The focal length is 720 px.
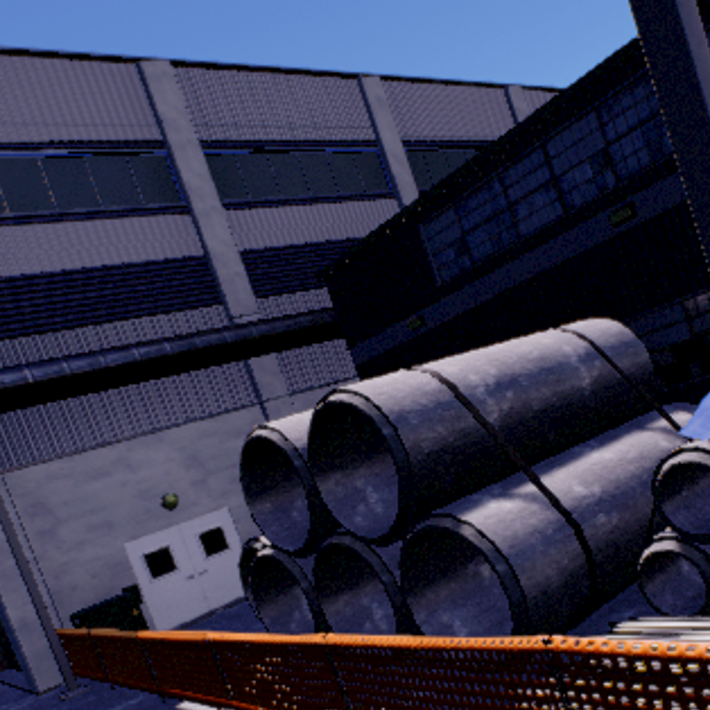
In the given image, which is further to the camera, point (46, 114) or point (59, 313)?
point (46, 114)

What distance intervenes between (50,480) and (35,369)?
2.75 meters

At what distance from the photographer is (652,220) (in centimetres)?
1300

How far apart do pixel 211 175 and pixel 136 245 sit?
11.8ft

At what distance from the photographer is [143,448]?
19327 mm

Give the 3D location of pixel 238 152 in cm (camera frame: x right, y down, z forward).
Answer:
(-338, -586, 2400)

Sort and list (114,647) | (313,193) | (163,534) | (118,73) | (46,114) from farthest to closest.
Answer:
(313,193)
(118,73)
(46,114)
(163,534)
(114,647)

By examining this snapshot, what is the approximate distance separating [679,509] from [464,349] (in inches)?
389

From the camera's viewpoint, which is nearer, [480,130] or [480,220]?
[480,220]

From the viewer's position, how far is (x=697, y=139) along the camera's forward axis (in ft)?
9.77

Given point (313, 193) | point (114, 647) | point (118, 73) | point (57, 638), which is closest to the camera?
point (114, 647)

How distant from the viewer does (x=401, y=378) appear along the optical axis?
30.3 feet

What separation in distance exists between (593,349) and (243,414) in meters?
12.4

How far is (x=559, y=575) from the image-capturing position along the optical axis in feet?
24.8

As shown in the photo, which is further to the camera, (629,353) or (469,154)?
(469,154)

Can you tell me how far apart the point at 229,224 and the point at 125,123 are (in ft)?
11.9

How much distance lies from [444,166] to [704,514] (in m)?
23.6

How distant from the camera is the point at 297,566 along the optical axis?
1079 cm

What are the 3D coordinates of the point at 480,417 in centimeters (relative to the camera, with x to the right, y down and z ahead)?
(158, 80, 888)

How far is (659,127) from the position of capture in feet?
42.1

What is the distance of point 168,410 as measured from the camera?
2004 centimetres

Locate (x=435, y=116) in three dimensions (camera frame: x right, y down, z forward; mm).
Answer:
(3230, -8747, 29606)

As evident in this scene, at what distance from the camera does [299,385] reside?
2256cm
